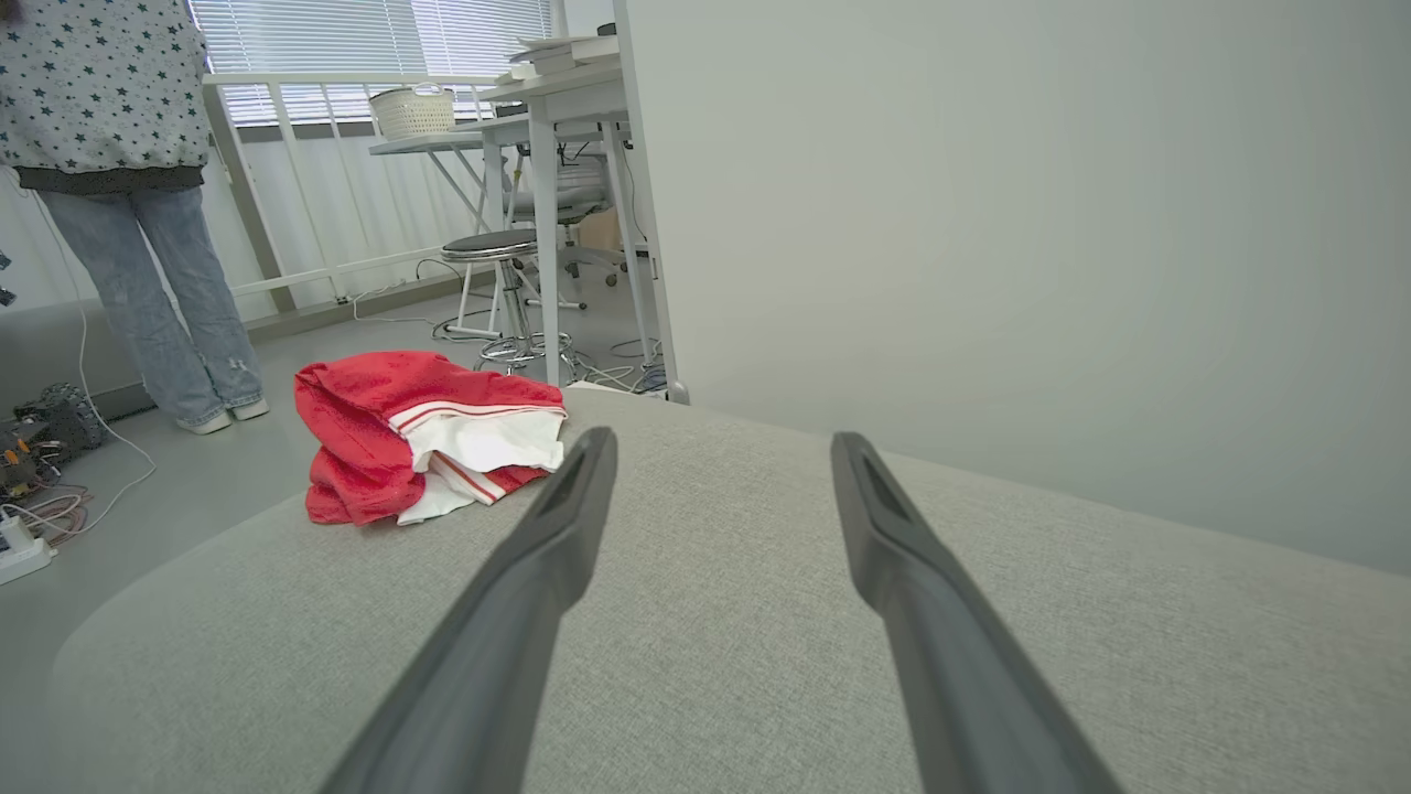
Question: If the robot must leave behind whichever item appears nearer the bottom of the photo, which of the white shoe @ x=217, y=422 or the stool @ x=512, y=244 does it take?
Answer: the stool

Question: If the stool @ x=512, y=244 started tipping sideways toward the white shoe @ x=217, y=422, which side of the stool @ x=512, y=244, left or right as the camera sees it, would need a brace?
Answer: left

Question: Which of the two gets the smaller horizontal pixel coordinate, the stool @ x=512, y=244 or the white shoe @ x=217, y=422?
Answer: the white shoe

Question: Suppose the arm on whichever side of the frame is closer handles the red cloth @ x=359, y=389. Is that the right-side arm?
Answer: no

